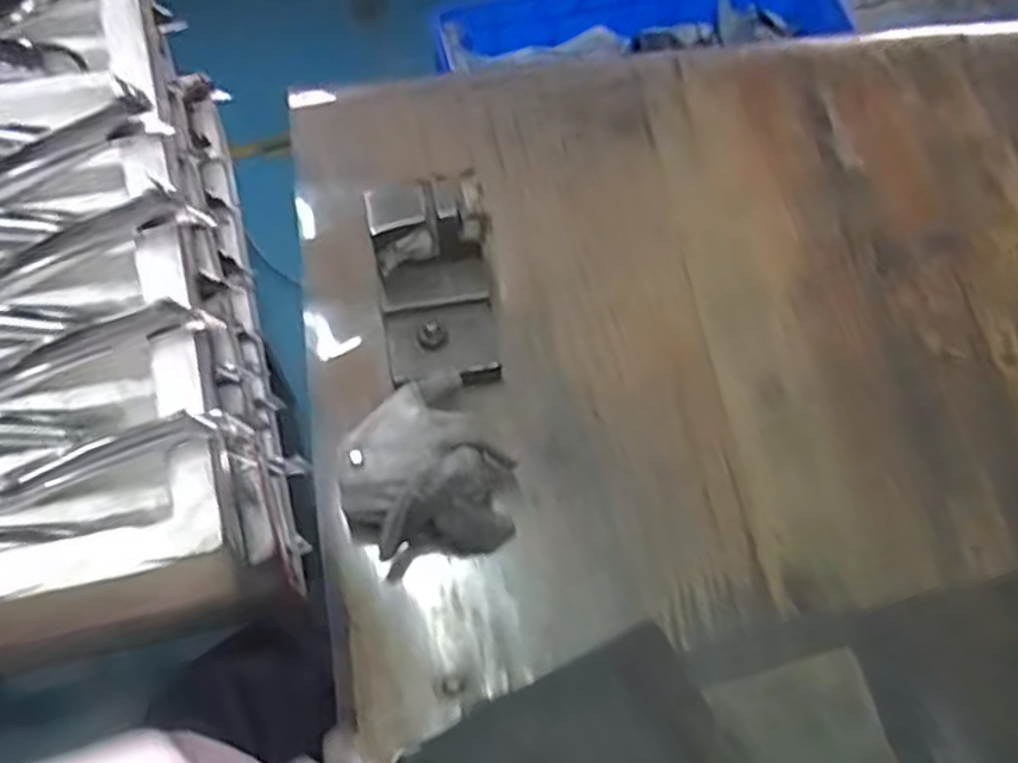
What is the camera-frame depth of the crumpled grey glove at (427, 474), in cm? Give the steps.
Edges: (410, 380), (462, 558)
True span across the line of sight ≈ 9.6 cm
Apparent span = √((462 − 410)² + (558 − 380)²) = 185 px
Focal length ≈ 870 px
Depth = focal length × true span / apparent span = 870 × 9.6 / 185 = 45.1 cm
